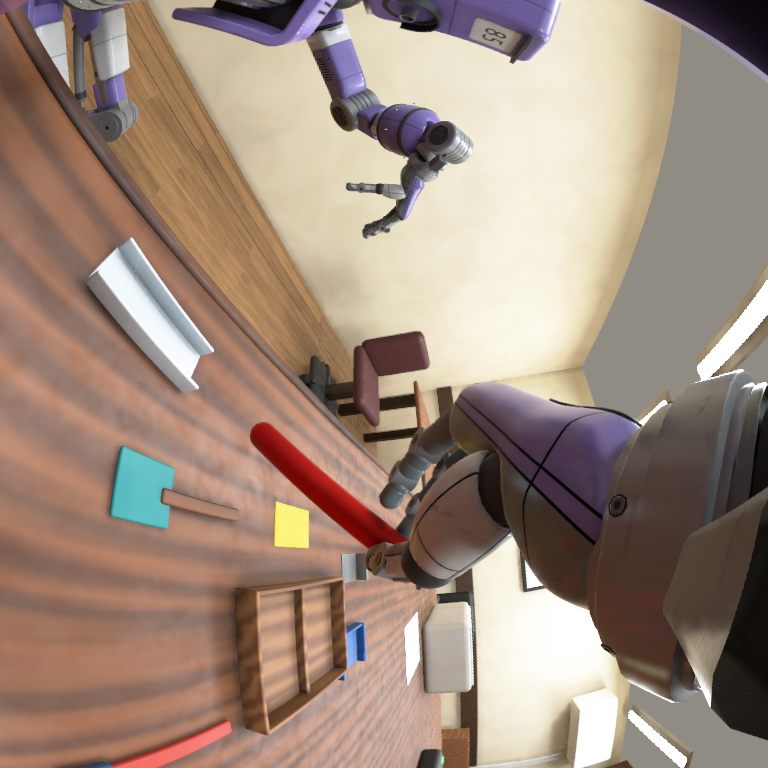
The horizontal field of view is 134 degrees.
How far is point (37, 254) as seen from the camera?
11.8 cm

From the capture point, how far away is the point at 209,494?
28.0cm

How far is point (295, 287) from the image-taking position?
2369 millimetres

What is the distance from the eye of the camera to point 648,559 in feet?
0.098

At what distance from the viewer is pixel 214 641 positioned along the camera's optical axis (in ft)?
0.712

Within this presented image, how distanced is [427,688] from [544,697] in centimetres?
289.0

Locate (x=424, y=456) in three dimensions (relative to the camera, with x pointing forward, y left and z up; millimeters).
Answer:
(171, -22, -39)

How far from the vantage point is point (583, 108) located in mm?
1230

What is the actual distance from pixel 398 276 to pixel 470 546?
2.675 m

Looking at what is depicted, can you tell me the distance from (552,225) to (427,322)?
1495 mm

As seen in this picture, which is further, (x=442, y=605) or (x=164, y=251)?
(x=442, y=605)

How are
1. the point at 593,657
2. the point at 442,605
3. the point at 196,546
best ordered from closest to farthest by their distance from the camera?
the point at 196,546 → the point at 442,605 → the point at 593,657

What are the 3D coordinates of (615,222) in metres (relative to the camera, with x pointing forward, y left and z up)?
(1.968, -1.872, 1.306)

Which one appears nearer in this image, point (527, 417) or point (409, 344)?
point (527, 417)

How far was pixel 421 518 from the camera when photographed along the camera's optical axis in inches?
3.81

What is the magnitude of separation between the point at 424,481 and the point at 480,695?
291.2 centimetres

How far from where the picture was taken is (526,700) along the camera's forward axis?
7.326ft

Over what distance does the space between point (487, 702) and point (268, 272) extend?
4772 mm

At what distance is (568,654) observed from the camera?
7.864 ft

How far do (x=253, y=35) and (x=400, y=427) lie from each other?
4.187 m

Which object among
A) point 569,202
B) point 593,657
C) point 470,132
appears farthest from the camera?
point 593,657

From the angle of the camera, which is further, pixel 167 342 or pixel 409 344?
pixel 409 344

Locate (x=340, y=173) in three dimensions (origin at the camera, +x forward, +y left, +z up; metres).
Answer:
(1.757, 0.273, 1.320)
